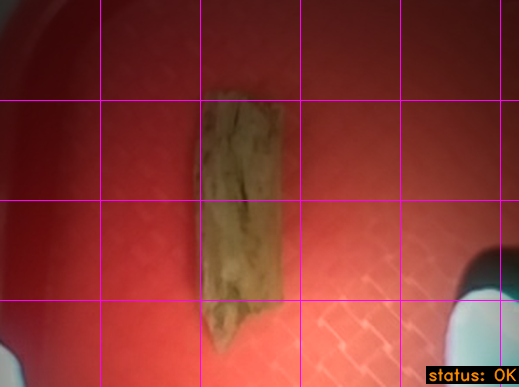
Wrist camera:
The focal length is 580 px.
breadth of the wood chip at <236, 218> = 2 cm
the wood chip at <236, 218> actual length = 6 cm
